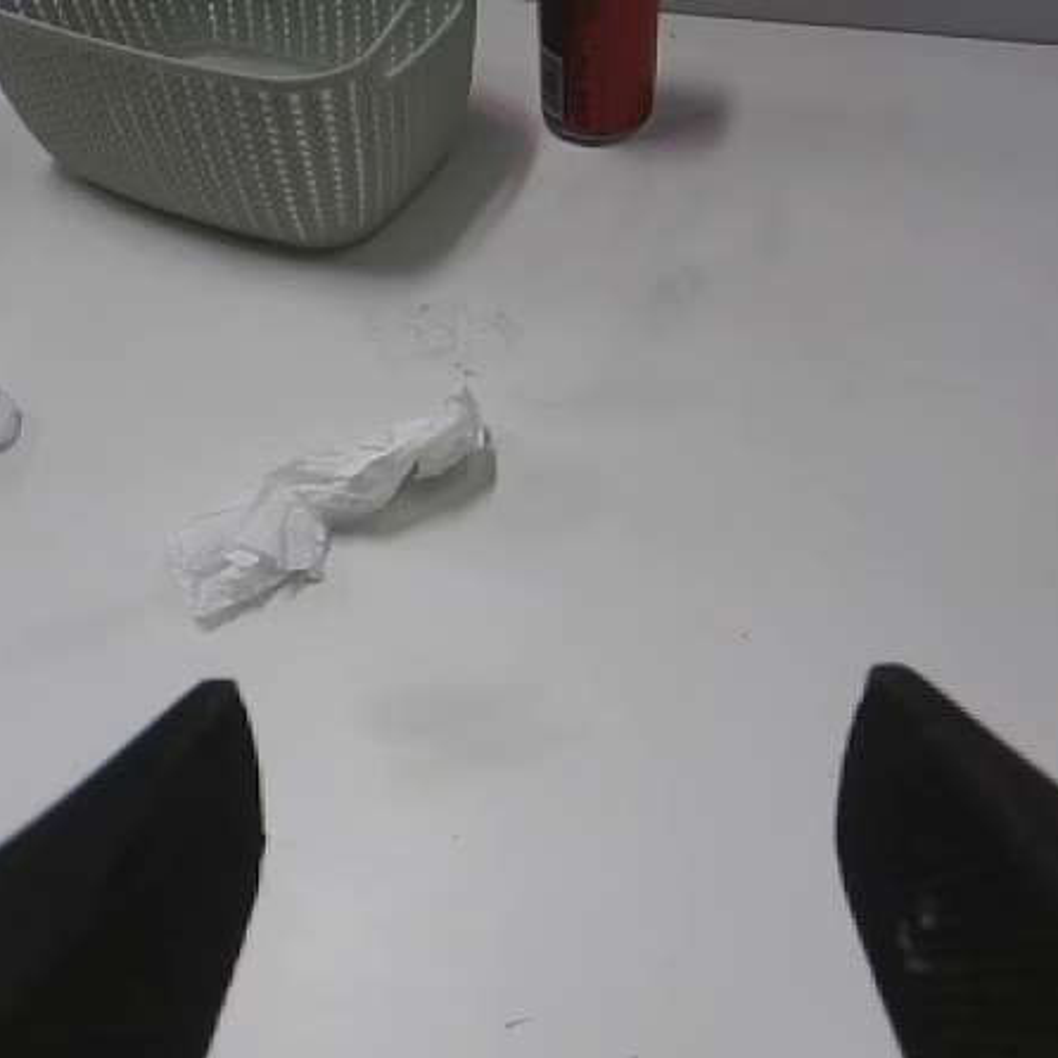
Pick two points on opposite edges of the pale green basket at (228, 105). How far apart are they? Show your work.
Actual size ≈ 19.3 cm
Edge pixels: (24, 125), (463, 125)
Apparent size = 463 - 24 = 439 px
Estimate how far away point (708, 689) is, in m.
0.37
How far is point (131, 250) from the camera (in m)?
0.51
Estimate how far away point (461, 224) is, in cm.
52.0
